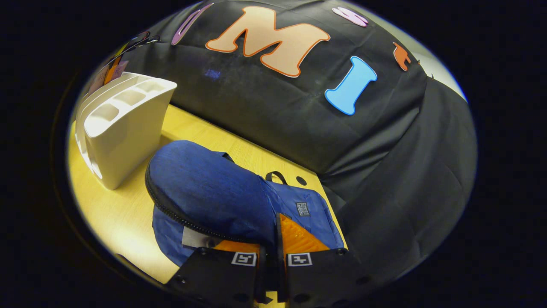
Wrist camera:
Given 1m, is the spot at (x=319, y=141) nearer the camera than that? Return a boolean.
True
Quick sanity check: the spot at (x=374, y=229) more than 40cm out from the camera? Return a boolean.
True
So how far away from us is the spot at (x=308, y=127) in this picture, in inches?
About 21in
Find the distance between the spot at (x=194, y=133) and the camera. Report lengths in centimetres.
About 40cm
